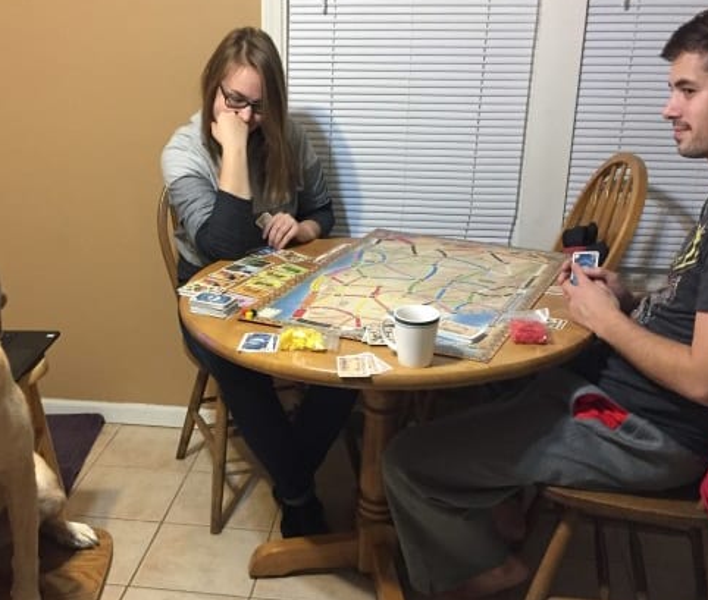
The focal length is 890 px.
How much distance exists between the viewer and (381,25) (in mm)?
2566

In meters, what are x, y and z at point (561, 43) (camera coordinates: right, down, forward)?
(0.55, -0.69, 2.51)

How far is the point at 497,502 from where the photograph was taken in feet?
6.28

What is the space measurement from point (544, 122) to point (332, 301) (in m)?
0.97

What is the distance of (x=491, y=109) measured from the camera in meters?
2.59

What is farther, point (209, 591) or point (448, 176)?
point (448, 176)

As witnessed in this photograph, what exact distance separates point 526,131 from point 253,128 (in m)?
0.78

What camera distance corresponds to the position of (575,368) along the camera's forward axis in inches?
80.7

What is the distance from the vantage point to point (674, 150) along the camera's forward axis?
2.54m

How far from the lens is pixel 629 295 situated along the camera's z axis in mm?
2071

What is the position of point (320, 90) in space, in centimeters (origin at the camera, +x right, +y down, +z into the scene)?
(-10, -61, 264)

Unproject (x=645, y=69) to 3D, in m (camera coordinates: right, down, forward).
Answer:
(0.77, -0.61, 2.50)

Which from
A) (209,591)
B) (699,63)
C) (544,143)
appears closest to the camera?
(699,63)

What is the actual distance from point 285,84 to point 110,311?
38.2 inches

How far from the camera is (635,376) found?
184 cm

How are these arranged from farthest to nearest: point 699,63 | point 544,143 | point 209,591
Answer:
point 544,143 > point 209,591 > point 699,63

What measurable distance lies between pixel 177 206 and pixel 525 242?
1026 millimetres

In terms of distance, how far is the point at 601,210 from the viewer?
2482mm

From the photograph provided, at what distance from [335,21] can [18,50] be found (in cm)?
96

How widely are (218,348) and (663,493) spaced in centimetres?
94

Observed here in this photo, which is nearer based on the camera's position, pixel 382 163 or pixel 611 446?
pixel 611 446

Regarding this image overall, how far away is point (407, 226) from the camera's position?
2737 mm

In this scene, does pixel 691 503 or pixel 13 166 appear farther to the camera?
pixel 13 166
